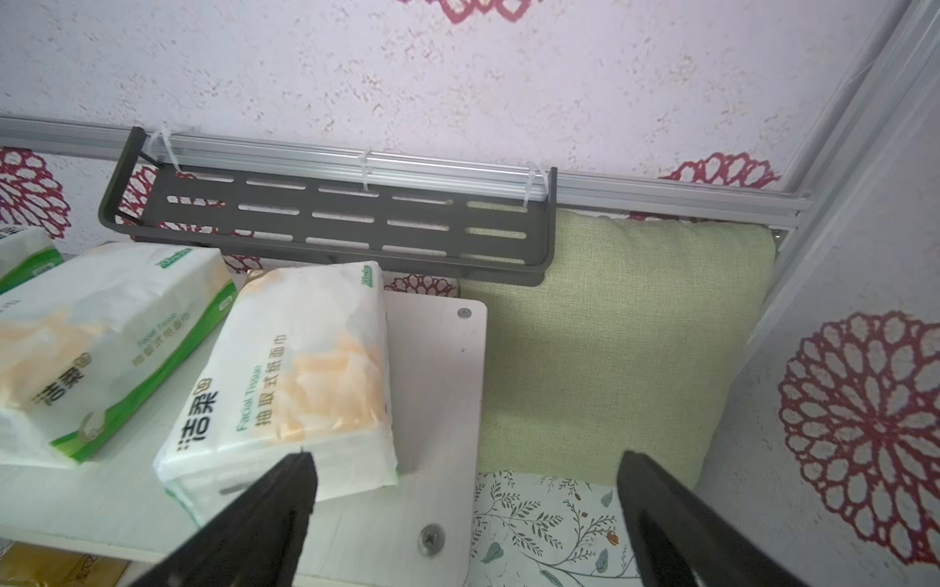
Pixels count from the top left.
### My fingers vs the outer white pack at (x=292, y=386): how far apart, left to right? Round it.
left by 8 cm

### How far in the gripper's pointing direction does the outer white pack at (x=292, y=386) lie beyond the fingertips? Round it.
5 cm

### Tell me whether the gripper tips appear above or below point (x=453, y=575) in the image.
above

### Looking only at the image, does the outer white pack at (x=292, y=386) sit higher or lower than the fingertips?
higher

